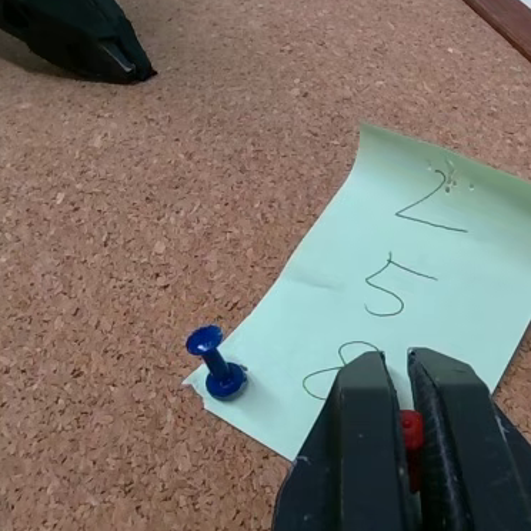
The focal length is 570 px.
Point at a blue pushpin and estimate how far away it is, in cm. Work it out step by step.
Pixel: (217, 366)
Edge pixels: (200, 327), (234, 398)
Size in pixels = √((234 - 200)² + (398 - 327)²) = 79 px
True size ≈ 1.5 cm
Distance from the camera = focal length · true size / size in pixels = 570 · 1.5 / 79 = 10.8 cm
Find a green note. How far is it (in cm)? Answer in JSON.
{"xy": [420, 281], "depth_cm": 12.3}
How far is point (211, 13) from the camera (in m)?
0.213
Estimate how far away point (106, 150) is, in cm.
15.7
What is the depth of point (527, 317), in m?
0.116
